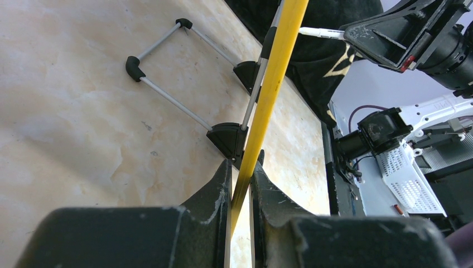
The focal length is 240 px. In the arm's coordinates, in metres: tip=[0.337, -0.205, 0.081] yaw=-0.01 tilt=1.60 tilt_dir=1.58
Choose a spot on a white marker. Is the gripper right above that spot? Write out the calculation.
White marker: at (329, 33)
Spot straight below the gripper: (177, 204)
Error right in the image ≈ 0.088 m
Error up in the image ≈ 0.202 m
Image right, in the arm's axes = (cos(yaw), sin(yaw)) = (cos(-0.01), sin(-0.01)) = (1.000, -0.010)
Image up, in the arm's axes = (-sin(yaw), cos(yaw)) = (0.010, 1.000)
Move = error right × image right + error up × image up = 0.088 × (1.000, -0.010) + 0.202 × (0.010, 1.000) = (0.090, 0.201) m
Target = tip + move = (0.337, -0.205) + (0.090, 0.201) = (0.427, -0.004) m
Length of the move = √(0.090² + 0.201²) = 0.220 m
Lined up (within 0.02 m)? 0.220 ≥ 0.02, so no
